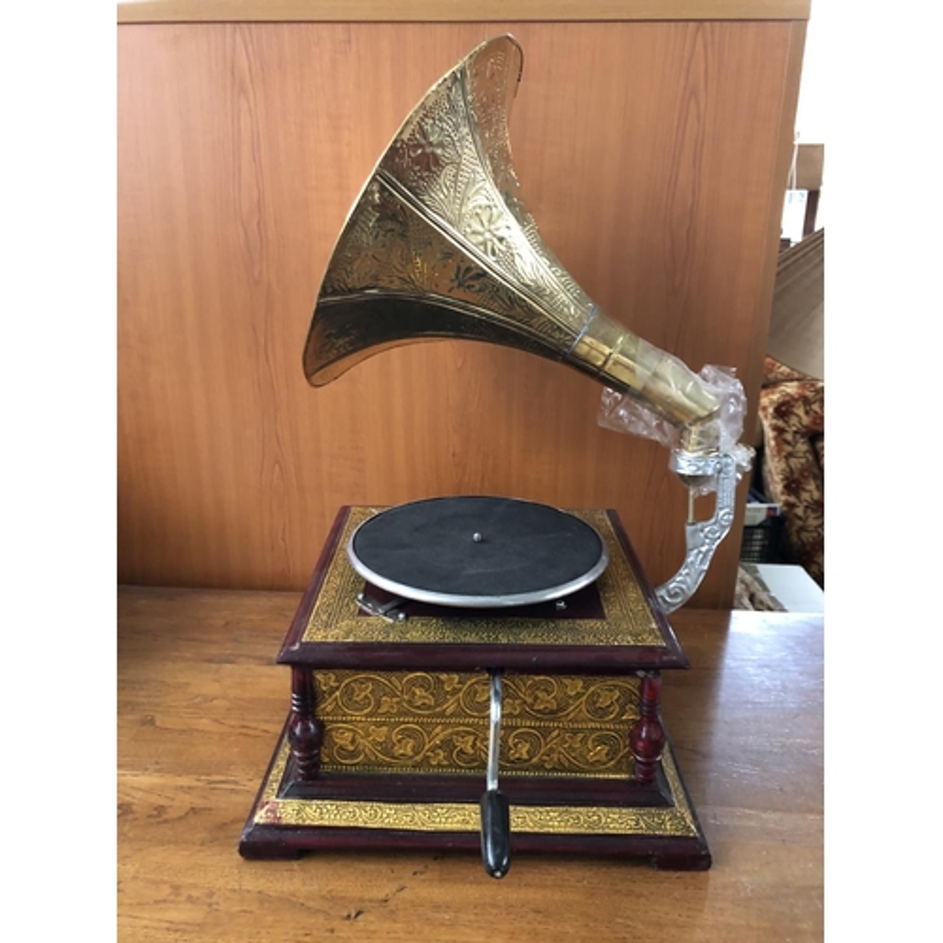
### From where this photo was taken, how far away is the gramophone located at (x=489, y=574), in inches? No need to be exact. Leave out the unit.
34

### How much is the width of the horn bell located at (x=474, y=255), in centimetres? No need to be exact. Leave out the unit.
34

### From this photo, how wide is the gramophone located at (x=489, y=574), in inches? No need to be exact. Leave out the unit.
13

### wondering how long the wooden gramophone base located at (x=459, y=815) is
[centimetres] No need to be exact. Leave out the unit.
36

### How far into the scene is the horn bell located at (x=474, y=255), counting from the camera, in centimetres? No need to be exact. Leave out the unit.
88

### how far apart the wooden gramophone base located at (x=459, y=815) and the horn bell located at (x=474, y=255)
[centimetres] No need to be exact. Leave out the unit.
46

